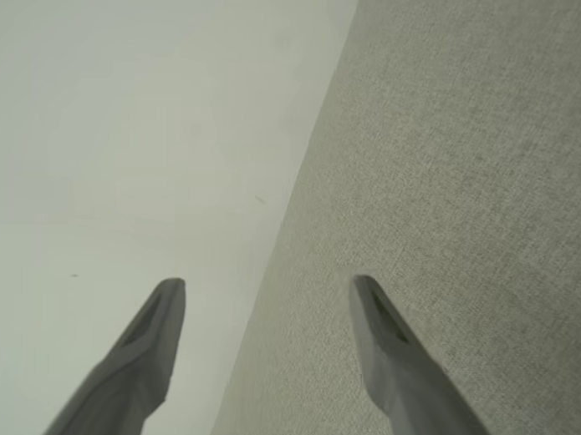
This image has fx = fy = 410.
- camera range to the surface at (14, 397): 68.9 centimetres
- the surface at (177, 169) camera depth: 58.5 centimetres
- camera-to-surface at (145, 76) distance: 53.5 centimetres
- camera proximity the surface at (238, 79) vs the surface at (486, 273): the surface at (486, 273)
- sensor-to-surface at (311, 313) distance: 29.3 centimetres
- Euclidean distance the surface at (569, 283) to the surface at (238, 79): 49.4 centimetres
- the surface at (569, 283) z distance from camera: 12.8 centimetres
